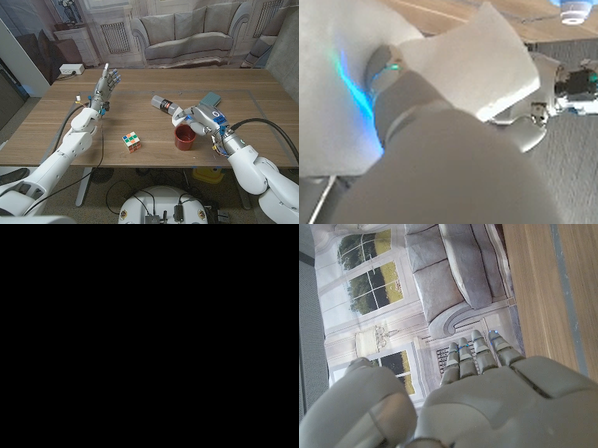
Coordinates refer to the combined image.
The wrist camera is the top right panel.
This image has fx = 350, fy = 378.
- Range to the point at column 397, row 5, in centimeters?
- 72.1 cm
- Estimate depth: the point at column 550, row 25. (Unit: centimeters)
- 82.5 cm
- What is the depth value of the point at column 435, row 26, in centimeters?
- 89.2 cm
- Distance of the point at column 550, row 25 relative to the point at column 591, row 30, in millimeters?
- 90 mm
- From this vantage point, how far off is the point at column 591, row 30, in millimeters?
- 850 mm
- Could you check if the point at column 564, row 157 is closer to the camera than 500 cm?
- yep
